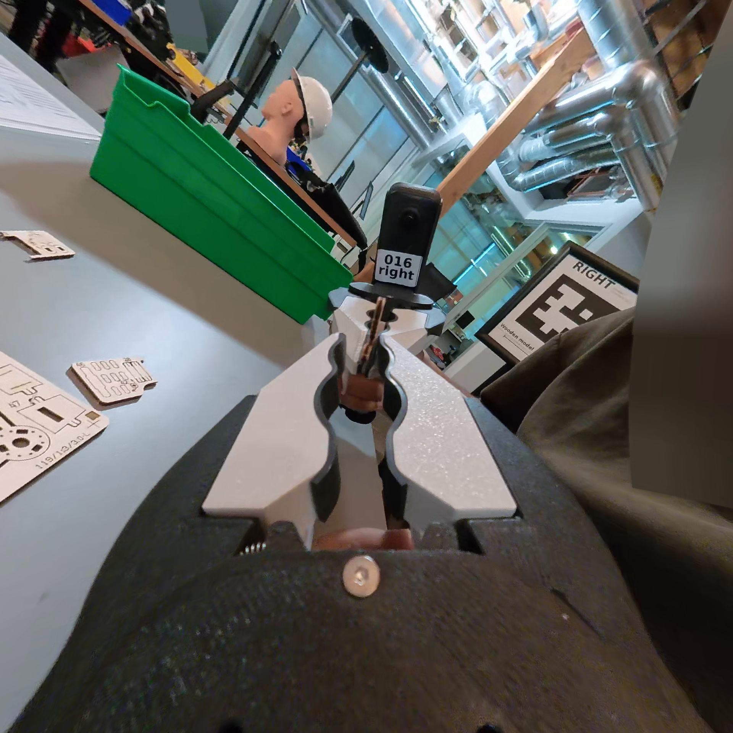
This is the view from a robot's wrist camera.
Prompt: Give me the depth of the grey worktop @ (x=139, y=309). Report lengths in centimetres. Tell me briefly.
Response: 22.4 centimetres.

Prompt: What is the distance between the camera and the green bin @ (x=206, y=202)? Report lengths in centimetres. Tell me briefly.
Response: That's 33.1 centimetres.

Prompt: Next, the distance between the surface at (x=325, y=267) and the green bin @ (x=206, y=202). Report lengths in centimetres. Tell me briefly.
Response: Around 14.3 centimetres.

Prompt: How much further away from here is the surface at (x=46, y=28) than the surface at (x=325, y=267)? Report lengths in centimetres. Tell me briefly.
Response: The surface at (x=46, y=28) sits 158.9 centimetres further back.

